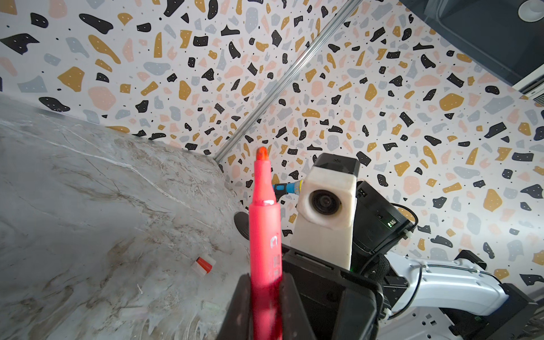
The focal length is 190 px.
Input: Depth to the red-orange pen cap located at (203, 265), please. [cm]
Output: 43.6 centimeters
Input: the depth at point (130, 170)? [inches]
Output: 18.7 inches
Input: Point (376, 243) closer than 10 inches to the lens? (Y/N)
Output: Y
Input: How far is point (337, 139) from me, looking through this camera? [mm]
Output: 745 millimeters
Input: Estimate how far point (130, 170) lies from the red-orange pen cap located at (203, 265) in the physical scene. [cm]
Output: 28.6 centimeters
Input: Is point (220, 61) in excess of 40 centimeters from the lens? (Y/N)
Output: Y
